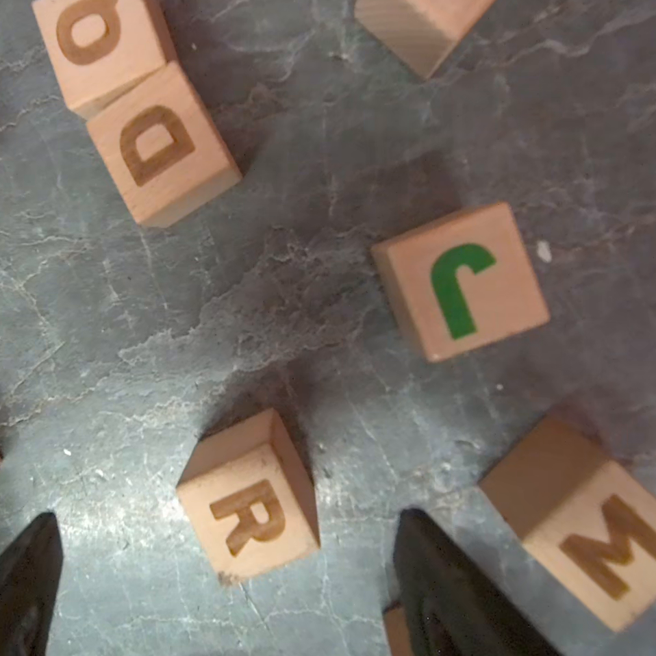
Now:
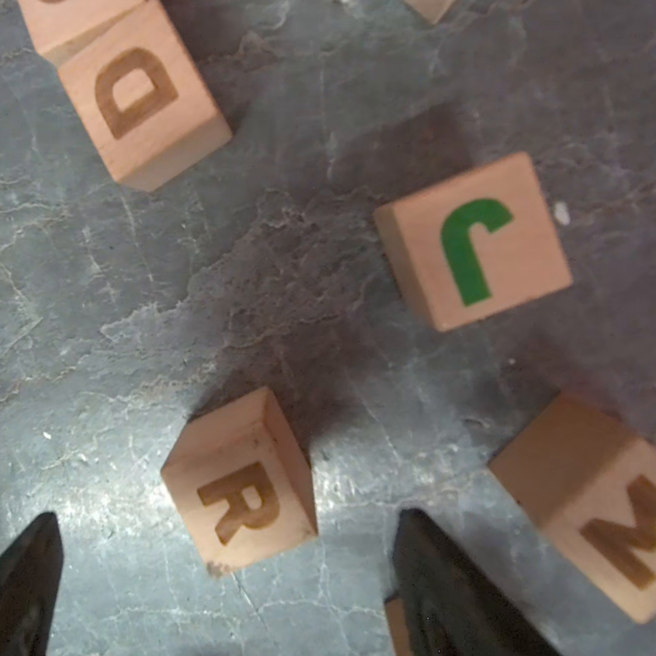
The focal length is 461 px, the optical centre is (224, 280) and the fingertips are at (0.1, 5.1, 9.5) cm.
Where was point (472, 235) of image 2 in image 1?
[458, 276]
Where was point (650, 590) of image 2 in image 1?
[624, 601]
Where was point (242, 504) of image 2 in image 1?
[251, 518]
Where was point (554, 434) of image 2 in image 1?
[535, 456]
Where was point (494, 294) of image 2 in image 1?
[479, 329]
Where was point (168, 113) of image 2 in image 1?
[185, 163]
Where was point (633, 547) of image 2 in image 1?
[608, 561]
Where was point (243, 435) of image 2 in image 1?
[251, 454]
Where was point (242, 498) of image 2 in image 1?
[251, 512]
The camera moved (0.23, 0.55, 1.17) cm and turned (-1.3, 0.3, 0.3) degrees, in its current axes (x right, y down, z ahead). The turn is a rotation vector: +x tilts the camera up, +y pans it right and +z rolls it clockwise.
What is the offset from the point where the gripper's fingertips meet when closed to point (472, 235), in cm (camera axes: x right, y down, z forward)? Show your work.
In image 1: (458, 276)
Lens distortion: small
Without the rotation = (458, 276) rotated by (1.3, -0.3, -0.3) degrees = (455, 264)
Parallax in y = 264 − 235 = 29 px
Pixels from centre = 264 − 280 = -16 px
Depth = (focal length × move down − pixels from centre × move ahead) / parallax = (461 × 0.55 − (-16) × 1.17) / 29 = (253.55 − (-18.72)) / 29 = 272.27 / 29 = 9.4 cm
Right of the camera = (x − centre x) × depth / focal length = (472 − 224) × 9.4 / 461 = 5.1 cm
Down from the camera = (y − centre y) × depth / focal length = (235 − 280) × 9.4 / 461 = -0.9 cm
Offset = (right, down, depth) − fingertips = (5.1, -0.9, 9.4) − (0.1, 5.1, 9.5) = (5.0, -6.0, -0.1) cm
Would closing now pinch that exact spot? no
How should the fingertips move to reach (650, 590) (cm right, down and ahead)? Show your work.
In image 1: (624, 601)
Lens distortion: small
Without the rotation = (624, 601) rotated by (1.3, -0.3, -0.3) degrees = (615, 582)
Parallax in x = 615 − 650 = -35 px
Pixels from centre = 615 − 224 = 391 px
Depth = (focal length × move right − pixels from centre × move ahead) / parallax = (461 × 0.23 − 391 × 1.17) / (-35) = (106.03 − 457.47) / (-35) = -351.44 / (-35) = 10.0 cm
Right of the camera ≈ 9.3 cm
Down from the camera ≈ 6.3 cm
Offset = (right, down, depth) − fingertips = (9.3, 6.3, 10.0) − (0.1, 5.1, 9.5) = (9.2, 1.2, 0.5) cm
Would closing now pinch that exact spot? no
